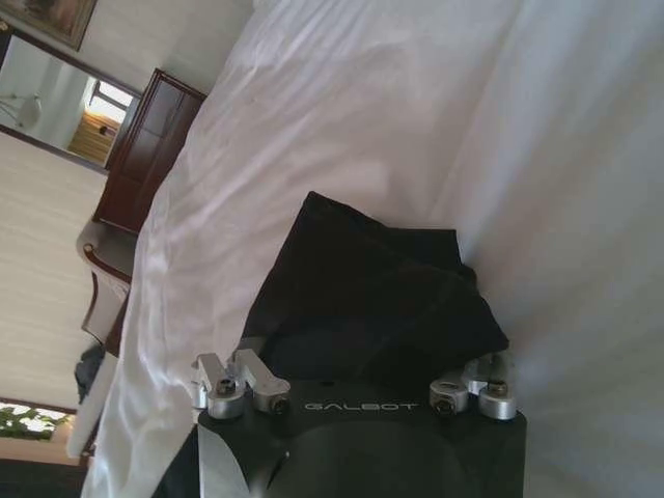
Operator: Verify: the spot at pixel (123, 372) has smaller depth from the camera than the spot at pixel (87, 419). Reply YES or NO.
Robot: YES
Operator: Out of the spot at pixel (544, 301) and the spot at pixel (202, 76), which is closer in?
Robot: The spot at pixel (544, 301)
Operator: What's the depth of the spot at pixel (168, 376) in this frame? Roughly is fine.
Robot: 46 cm
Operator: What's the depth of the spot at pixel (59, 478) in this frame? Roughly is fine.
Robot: 408 cm
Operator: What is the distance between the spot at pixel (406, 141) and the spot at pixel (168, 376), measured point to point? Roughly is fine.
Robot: 38 cm
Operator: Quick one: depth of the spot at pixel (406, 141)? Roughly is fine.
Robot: 25 cm
